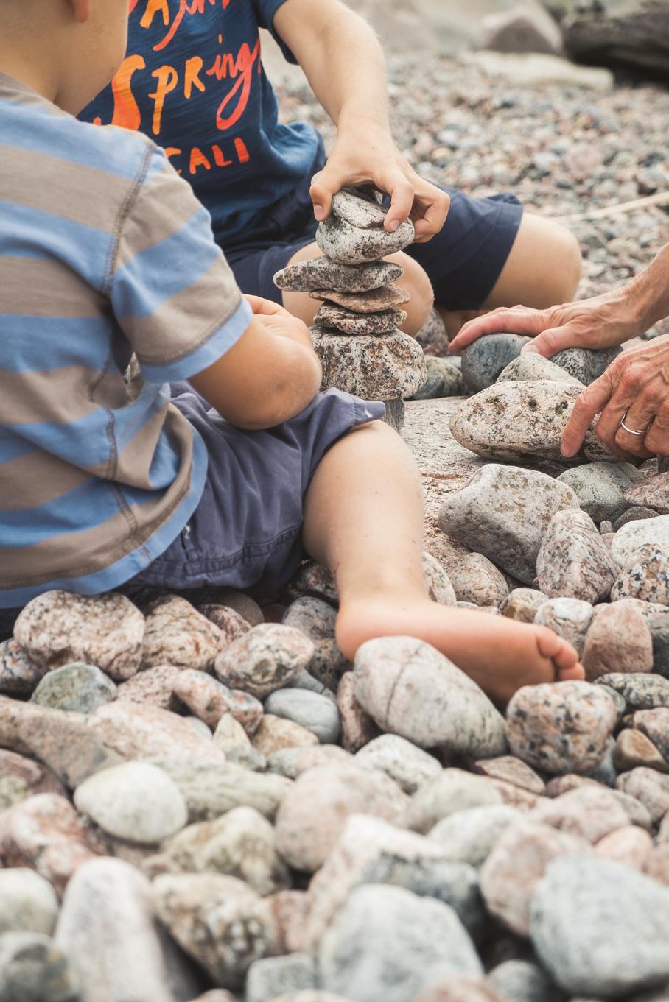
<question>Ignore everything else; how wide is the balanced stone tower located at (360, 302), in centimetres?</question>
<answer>9.4</answer>
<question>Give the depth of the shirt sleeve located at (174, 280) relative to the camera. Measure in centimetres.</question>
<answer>81.7</answer>
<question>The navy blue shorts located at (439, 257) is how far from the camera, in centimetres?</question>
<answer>140.9</answer>
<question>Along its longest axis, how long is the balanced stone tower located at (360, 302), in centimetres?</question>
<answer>17.6</answer>
